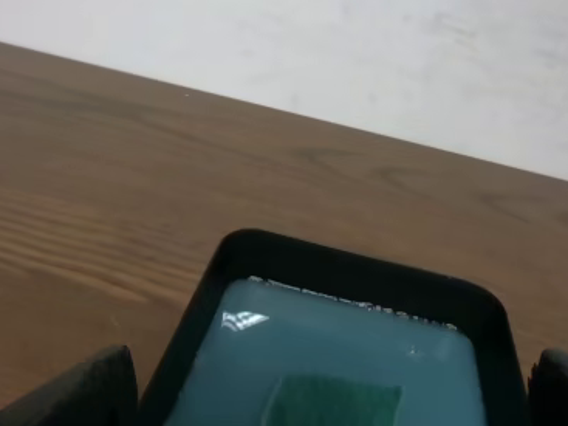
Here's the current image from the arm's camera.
Need the closer of the surface at x=491, y=155 and the rectangular teal tray at x=355, y=366 to the camera.
Answer: rectangular teal tray at x=355, y=366
i need the depth for the surface at x=496, y=425
In centimeters, please. Just the number.
Answer: 27.3
Is the surface at x=319, y=14 less than 110 cm out from the lens? Answer yes or no.
Answer: yes
is the surface at x=242, y=70 nearer to camera compared to the surface at x=62, y=254
Answer yes or no.
Answer: no
